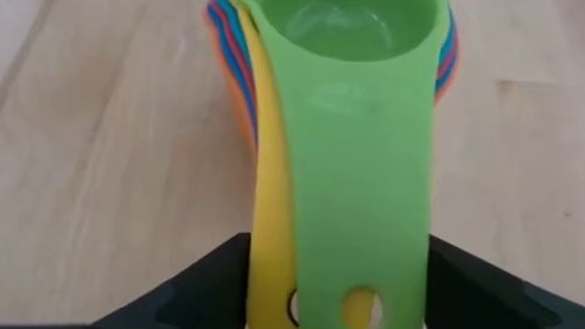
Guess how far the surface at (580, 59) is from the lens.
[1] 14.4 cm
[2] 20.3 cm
2

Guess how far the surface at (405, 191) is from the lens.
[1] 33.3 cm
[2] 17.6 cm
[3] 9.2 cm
3

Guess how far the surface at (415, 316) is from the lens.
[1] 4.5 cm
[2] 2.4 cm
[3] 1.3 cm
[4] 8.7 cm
4

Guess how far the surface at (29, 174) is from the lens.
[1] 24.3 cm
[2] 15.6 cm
2

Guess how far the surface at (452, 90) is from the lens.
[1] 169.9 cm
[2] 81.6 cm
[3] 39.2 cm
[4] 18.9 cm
4

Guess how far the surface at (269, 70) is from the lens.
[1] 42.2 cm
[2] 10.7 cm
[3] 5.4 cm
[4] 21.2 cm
2

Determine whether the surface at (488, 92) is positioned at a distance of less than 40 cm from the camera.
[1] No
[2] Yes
2

